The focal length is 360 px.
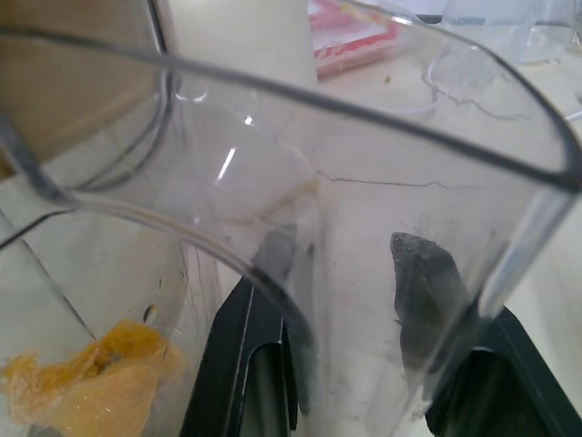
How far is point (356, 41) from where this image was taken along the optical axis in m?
0.361

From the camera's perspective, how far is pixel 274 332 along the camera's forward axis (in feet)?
0.211

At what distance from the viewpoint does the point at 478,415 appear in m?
0.067

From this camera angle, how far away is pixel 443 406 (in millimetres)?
71

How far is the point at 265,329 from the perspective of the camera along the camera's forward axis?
0.212 feet

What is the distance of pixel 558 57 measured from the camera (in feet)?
1.289

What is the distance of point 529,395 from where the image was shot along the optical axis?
5.7cm

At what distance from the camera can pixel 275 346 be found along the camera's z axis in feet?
0.207
